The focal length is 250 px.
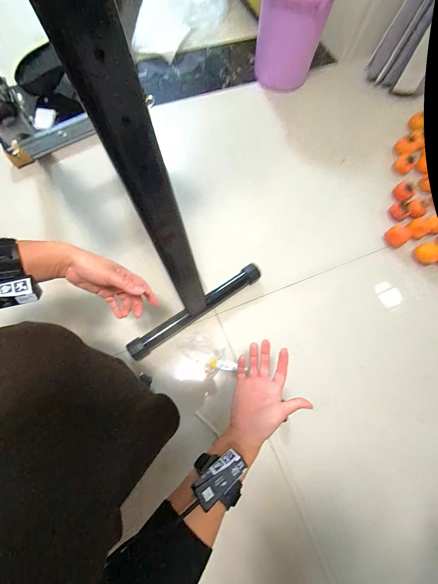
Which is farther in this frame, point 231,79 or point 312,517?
point 231,79

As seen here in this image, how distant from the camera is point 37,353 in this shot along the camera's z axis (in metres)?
0.355

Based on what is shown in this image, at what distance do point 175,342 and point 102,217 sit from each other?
475 millimetres

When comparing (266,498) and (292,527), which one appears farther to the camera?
(266,498)

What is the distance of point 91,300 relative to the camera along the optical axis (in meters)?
0.644

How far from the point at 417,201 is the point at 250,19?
1.009 metres

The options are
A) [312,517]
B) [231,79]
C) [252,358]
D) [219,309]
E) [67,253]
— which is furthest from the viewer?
[231,79]

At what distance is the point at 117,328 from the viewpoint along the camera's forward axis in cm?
65.9

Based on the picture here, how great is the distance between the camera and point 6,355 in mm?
339

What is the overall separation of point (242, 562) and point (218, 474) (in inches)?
25.38

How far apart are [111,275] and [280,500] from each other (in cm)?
87.4

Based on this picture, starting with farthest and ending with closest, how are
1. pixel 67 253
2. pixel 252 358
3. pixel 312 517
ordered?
pixel 312 517
pixel 252 358
pixel 67 253

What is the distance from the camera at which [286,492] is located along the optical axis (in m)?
0.803

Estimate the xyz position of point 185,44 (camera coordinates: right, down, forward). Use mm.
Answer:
(-130, -966, 969)

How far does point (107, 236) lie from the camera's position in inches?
32.18

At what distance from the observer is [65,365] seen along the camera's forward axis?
0.362 meters

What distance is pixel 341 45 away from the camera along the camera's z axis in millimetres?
996

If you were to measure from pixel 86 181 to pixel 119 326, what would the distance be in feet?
1.610

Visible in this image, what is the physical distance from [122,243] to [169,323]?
1.205 feet

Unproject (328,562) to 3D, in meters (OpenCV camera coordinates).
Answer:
(0.279, 0.690, 0.635)

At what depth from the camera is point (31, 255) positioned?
1.164ft

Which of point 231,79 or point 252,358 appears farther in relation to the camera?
point 231,79

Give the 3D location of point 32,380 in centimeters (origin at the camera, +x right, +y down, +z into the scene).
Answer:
(-25.3, 12.0, 33.7)
